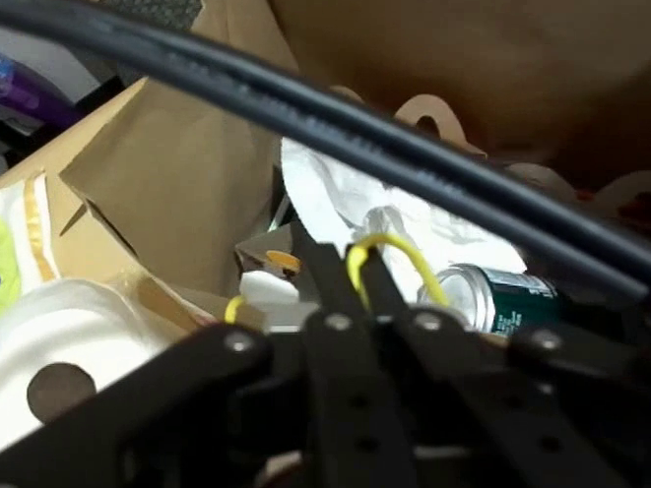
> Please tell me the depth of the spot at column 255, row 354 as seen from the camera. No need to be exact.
I'd estimate 5 inches.
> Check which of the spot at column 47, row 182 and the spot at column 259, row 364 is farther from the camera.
The spot at column 47, row 182, by depth.
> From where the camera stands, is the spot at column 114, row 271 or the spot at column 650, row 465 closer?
The spot at column 650, row 465 is nearer the lens.
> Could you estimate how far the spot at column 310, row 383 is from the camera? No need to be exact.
4 inches, roughly.
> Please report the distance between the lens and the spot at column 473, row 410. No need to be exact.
Close to 4 inches.
